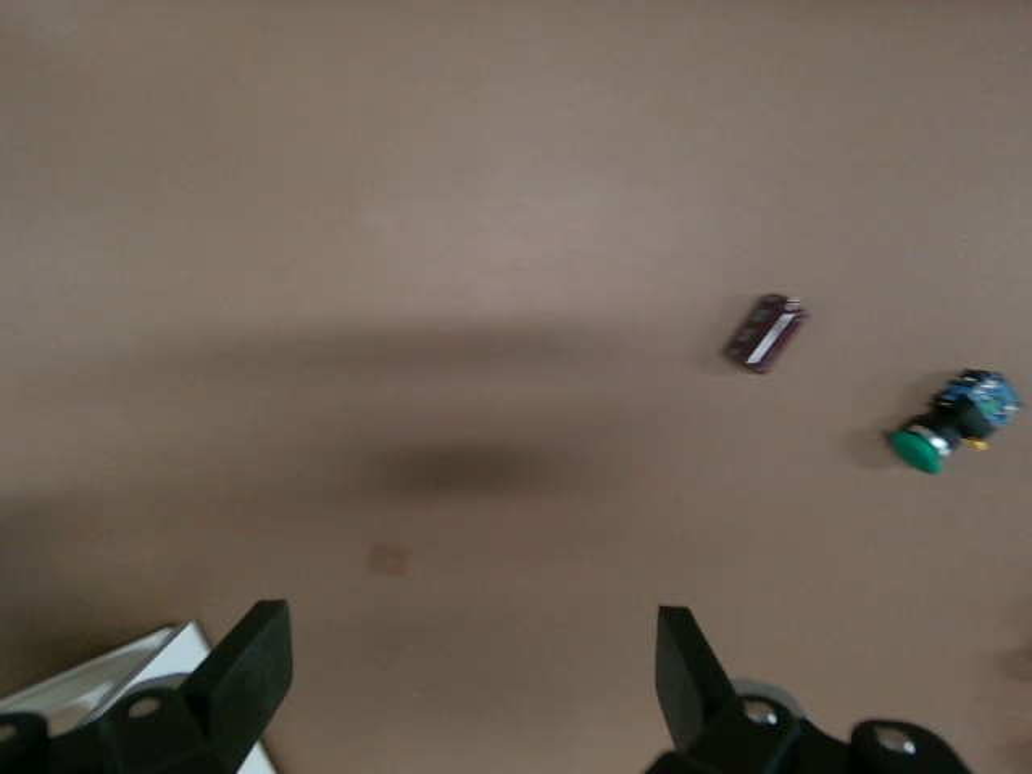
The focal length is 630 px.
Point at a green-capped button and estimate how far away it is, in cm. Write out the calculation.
Pixel: (944, 429)
Endpoints: (934, 397), (978, 448)
Size in the image = √((978 − 934)² + (448 − 397)²) = 67 px
Physical size ≈ 4.5 cm
Distance = focal length × physical size ÷ size in the image = 630 × 4.5 ÷ 67 = 42.3 cm
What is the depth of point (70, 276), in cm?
43.4
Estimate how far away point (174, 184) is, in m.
0.423
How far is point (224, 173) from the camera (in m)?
0.422
